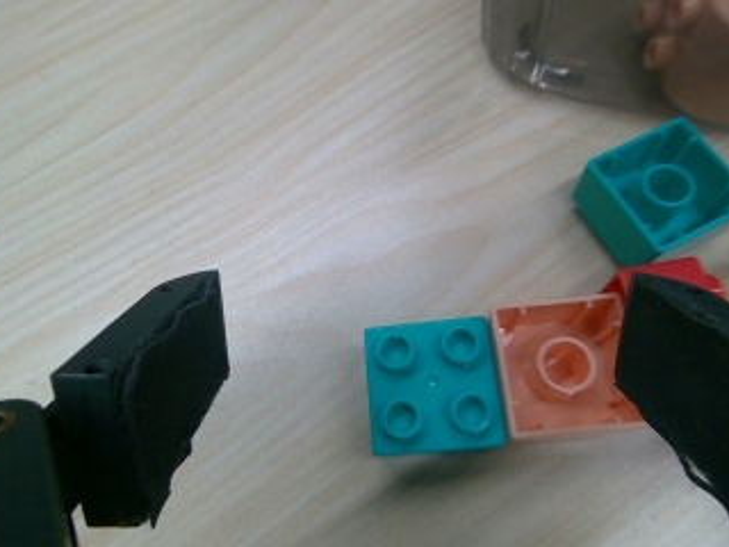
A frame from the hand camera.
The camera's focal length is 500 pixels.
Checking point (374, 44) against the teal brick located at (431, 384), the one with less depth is the teal brick located at (431, 384).
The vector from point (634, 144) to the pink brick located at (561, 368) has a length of 67 mm.
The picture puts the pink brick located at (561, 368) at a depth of 118 mm.
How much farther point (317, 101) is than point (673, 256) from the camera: 40 mm.
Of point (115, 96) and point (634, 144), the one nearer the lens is point (634, 144).
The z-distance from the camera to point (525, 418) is 115 mm.
